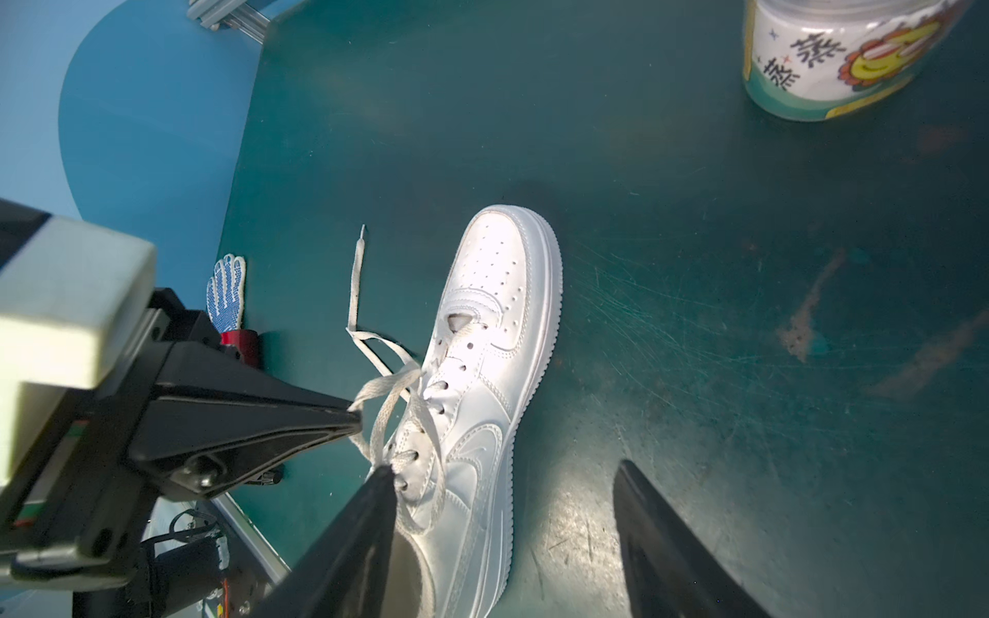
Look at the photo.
If this photo were flipped top-to-bottom, would the white sneaker seen at [475, 380] appear to the left or right of the small jar seen at [836, 54]?
[1] right
[2] left
2
If the small jar seen at [836, 54] were moved halfway toward the white sneaker seen at [475, 380], would it then be left of the white sneaker seen at [475, 380] in the camera's view?
[1] yes
[2] no
2
Suppose a haze effect is added that grows stronger toward the bottom of the picture; which of the small jar seen at [836, 54] or the white sneaker seen at [475, 380] looks hazier?
[1] the white sneaker
[2] the small jar
1
